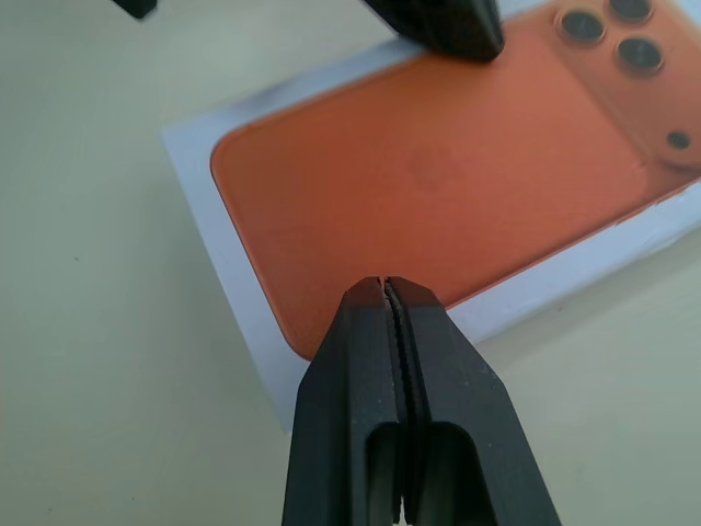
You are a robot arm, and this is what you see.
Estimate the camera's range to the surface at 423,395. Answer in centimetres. 6.2 cm
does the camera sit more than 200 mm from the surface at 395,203 No
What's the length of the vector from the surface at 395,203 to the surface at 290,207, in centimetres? 2.8 cm
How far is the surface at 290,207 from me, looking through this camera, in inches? 4.5 in
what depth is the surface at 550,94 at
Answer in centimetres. 12.6 cm
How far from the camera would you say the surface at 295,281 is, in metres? 0.107 m
